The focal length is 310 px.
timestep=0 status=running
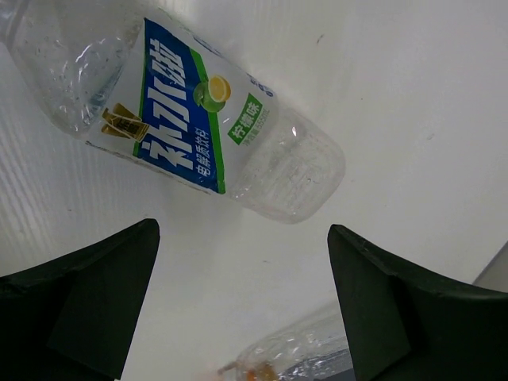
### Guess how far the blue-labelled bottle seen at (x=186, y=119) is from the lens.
I'd estimate 131 millimetres.

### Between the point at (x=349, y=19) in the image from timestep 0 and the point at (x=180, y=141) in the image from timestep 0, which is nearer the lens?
Pretty sure it's the point at (x=180, y=141) in the image from timestep 0.

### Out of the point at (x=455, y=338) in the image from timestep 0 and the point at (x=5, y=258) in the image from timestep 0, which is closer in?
It looks like the point at (x=455, y=338) in the image from timestep 0 is nearer.

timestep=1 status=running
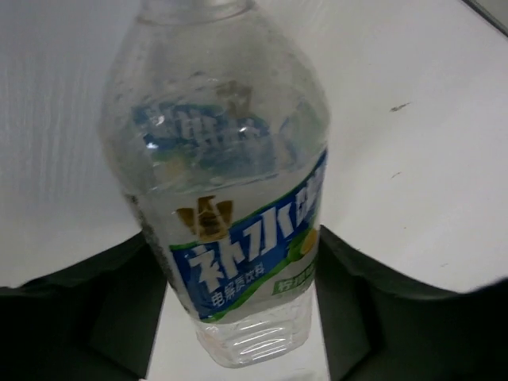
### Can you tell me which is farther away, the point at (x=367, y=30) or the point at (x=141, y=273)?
The point at (x=367, y=30) sits farther back.

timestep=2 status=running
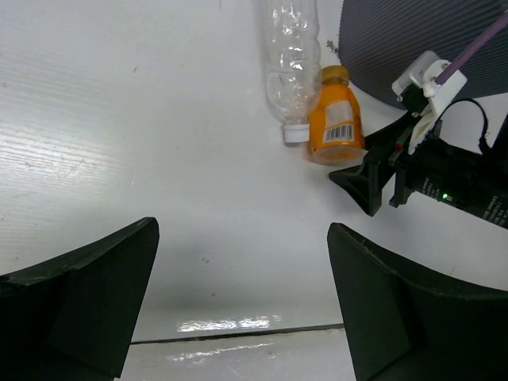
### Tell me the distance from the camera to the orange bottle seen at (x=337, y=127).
Looks like 362 millimetres.

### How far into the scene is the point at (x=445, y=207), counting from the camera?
The depth is 560 millimetres.

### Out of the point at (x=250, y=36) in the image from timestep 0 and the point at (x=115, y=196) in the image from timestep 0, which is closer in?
Closer: the point at (x=250, y=36) in the image from timestep 0

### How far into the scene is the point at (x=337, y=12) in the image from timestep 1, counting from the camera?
About 123 millimetres.

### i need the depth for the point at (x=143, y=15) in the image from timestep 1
About 108 millimetres from the camera.

